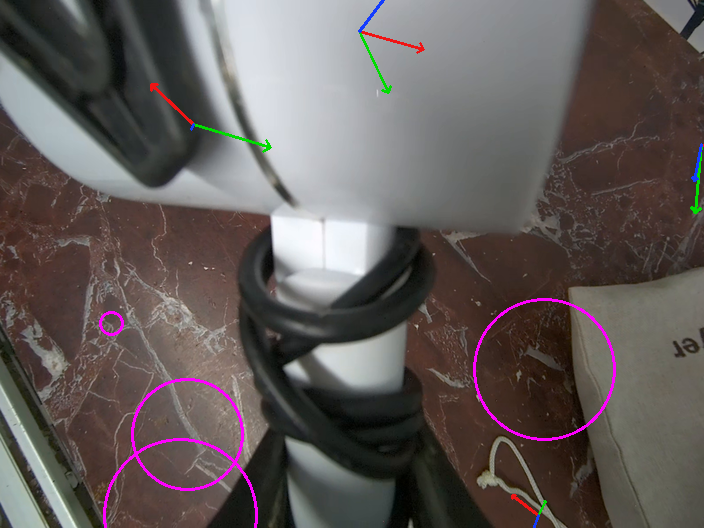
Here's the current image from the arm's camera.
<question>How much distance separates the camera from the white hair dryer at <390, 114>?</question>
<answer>41 millimetres</answer>
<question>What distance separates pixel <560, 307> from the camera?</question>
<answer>274 millimetres</answer>
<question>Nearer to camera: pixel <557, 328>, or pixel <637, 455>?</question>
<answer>Pixel <637, 455></answer>
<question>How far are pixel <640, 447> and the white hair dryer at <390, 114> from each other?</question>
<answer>280 millimetres</answer>
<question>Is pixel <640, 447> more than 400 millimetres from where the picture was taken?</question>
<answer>No</answer>
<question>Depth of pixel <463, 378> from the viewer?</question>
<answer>262 millimetres</answer>
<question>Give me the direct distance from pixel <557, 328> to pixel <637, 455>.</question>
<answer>95 millimetres</answer>
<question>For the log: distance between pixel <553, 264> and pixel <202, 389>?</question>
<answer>334 millimetres</answer>
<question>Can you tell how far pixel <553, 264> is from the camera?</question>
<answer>280 millimetres</answer>
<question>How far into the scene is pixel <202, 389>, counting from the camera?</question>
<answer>256 millimetres</answer>
